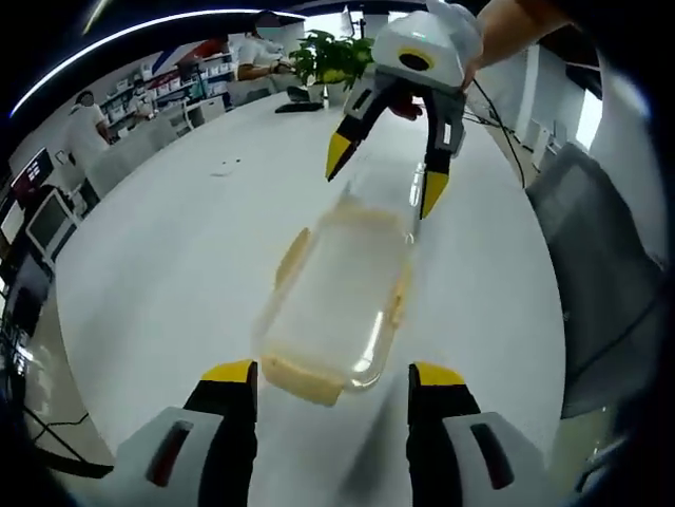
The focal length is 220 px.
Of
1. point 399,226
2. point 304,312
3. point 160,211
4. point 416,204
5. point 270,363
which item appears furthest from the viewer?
point 160,211

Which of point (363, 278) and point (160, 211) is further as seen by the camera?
point (160, 211)

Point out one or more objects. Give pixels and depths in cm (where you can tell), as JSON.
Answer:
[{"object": "white table", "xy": [169, 254], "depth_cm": 24.3}, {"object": "potted plant", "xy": [332, 53]}, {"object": "grey chair", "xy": [603, 296]}, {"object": "clear plastic food container", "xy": [335, 301]}]

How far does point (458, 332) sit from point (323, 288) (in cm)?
13.1

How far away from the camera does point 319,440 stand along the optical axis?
0.402 feet

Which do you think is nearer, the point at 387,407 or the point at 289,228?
the point at 387,407

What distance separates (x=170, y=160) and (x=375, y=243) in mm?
685

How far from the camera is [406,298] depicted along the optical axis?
19.5cm

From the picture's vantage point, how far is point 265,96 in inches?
47.06

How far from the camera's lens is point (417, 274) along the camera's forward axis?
211 millimetres

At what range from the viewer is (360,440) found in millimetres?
122

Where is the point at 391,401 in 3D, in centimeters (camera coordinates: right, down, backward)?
(4.3, 10.5, -13.9)

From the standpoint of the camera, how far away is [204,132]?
2.101ft

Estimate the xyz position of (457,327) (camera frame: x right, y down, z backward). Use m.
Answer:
(0.110, 0.059, -0.172)

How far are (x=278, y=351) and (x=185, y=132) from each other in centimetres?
329.2

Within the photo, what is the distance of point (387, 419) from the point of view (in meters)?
0.131

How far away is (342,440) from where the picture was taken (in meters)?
0.122

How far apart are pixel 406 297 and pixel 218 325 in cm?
17.6
